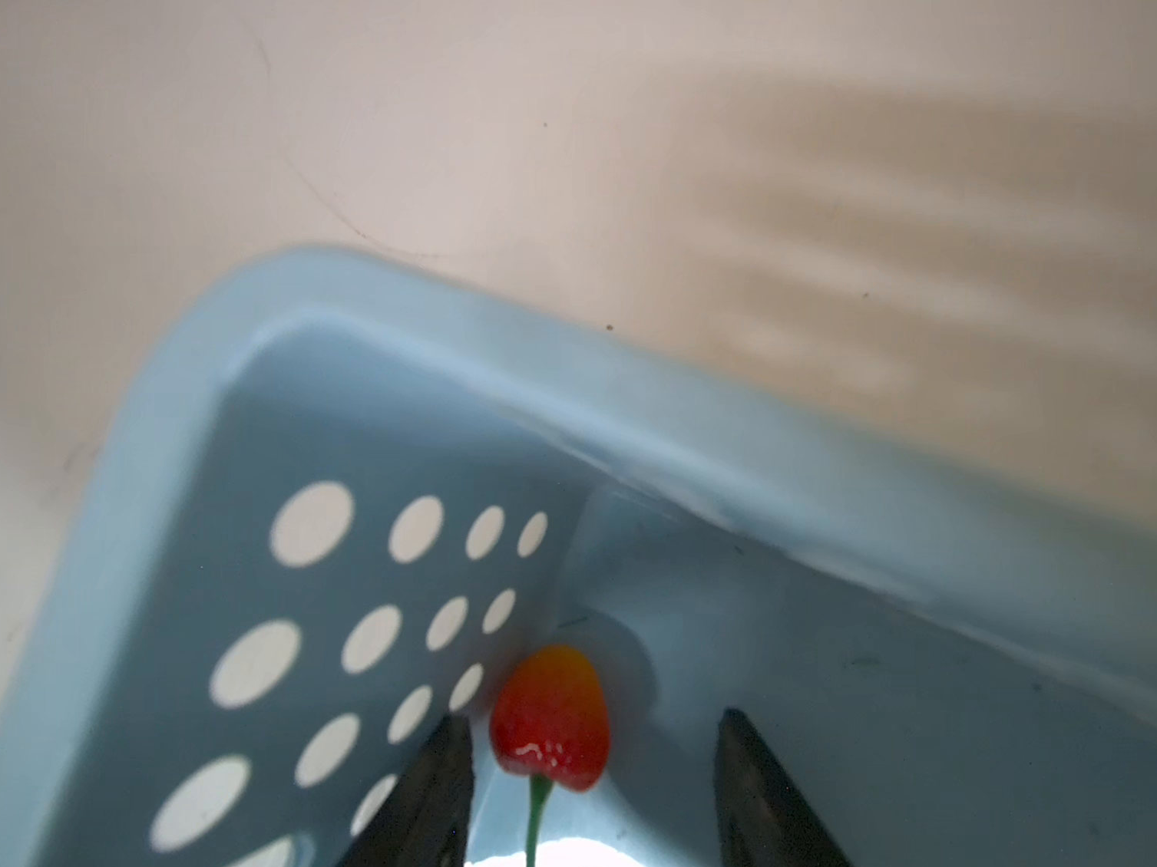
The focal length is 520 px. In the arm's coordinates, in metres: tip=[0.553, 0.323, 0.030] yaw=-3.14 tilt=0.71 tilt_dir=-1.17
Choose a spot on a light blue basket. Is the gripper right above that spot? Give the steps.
Light blue basket: at (1019, 688)
Where the gripper would land: (579, 747)
Offset right in the image ≈ 0.074 m
Offset up in the image ≈ 0.013 m
Image right, in the arm's axes = (cos(yaw), sin(yaw)) = (cos(-3.14), sin(-3.14)) = (-1.000, -0.002)
Image up, in the arm's axes = (-sin(yaw), cos(yaw)) = (0.002, -1.000)
Move = offset right × image right + offset up × image up = 0.074 × (-1.000, -0.002) + 0.013 × (0.002, -1.000) = (-0.074, -0.013) m
New position = tip + move = (0.553, 0.323) + (-0.074, -0.013) = (0.479, 0.310) m
Distance to move = √((-0.074)² + (-0.013)²) = 0.075 m
Lined up (within 0.02 m)? 0.075 ≥ 0.02, so no
